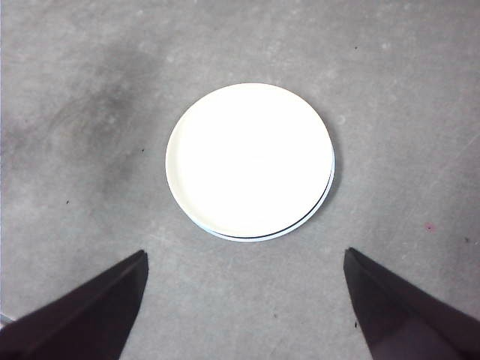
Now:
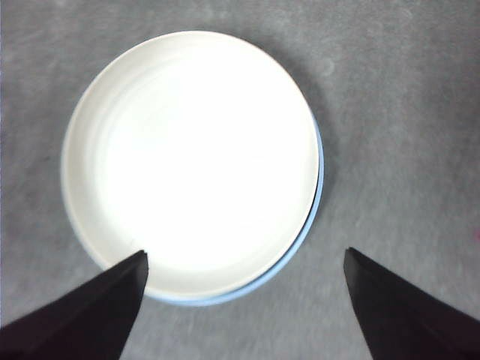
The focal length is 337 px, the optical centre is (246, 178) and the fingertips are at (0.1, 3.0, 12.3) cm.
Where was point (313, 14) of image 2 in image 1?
[334, 90]
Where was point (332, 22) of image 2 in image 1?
[346, 96]
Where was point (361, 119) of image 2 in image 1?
[360, 151]
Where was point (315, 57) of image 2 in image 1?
[334, 113]
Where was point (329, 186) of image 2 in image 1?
[335, 188]
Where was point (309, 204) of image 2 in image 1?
[320, 194]
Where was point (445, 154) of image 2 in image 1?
[410, 177]
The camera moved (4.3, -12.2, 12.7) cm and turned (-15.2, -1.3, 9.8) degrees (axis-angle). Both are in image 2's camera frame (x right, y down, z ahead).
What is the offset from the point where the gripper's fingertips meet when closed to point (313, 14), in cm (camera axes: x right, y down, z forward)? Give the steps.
Same point in image 1: (334, 90)
Lens distortion: small
Without the rotation = (334, 90) rotated by (15.2, 1.3, -9.8) degrees = (327, -33)
Parallax in y = -33 − 14 = -47 px
Pixels from centre = -33 − 178 = -211 px
Depth = (focal length × move down − pixels from centre × move ahead) / parallax = (337 × (-12.2) − (-211) × 12.7) / (-47) = (-4111.4 − (-2679.7)) / (-47) = -1431.7 / (-47) = 30.5 cm
Right of the camera = (x − centre x) × depth / focal length = (313 − 246) × 30.5 / 337 = 6.1 cm
Down from the camera = (y − centre y) × depth / focal length = (14 − 178) × 30.5 / 337 = -14.8 cm
Offset = (right, down, depth) − fingertips = (6.1, -14.8, 30.5) − (0.1, 3.0, 12.3) = (6.0, -17.8, 18.2) cm
Would closing now pinch that exact spot? no
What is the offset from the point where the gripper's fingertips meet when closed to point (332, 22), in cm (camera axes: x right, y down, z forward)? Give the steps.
Same point in image 1: (346, 96)
Lens distortion: small
Without the rotation = (346, 96) rotated by (15.2, 1.3, -9.8) degrees = (341, -28)
Parallax in y = -28 − 22 = -50 px
Pixels from centre = -28 − 178 = -206 px
Depth = (focal length × move down − pixels from centre × move ahead) / parallax = (337 × (-12.2) − (-206) × 12.7) / (-50) = (-4111.4 − (-2616.2)) / (-50) = -1495.2 / (-50) = 29.9 cm
Right of the camera = (x − centre x) × depth / focal length = (332 − 246) × 29.9 / 337 = 7.6 cm
Down from the camera = (y − centre y) × depth / focal length = (22 − 178) × 29.9 / 337 = -13.8 cm
Offset = (right, down, depth) − fingertips = (7.6, -13.8, 29.9) − (0.1, 3.0, 12.3) = (7.5, -16.8, 17.6) cm
Would closing now pinch that exact spot? no
